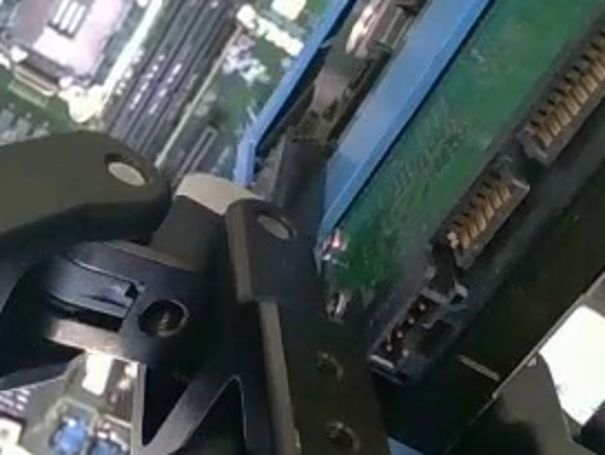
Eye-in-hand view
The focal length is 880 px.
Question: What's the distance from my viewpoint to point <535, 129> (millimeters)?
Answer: 106 millimeters

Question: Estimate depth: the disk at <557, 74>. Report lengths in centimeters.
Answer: 10.4 centimeters

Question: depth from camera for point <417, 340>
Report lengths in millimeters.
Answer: 117 millimeters

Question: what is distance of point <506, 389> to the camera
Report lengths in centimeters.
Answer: 11.8 centimeters

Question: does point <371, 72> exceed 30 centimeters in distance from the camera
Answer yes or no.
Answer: no

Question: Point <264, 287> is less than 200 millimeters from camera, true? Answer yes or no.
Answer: yes

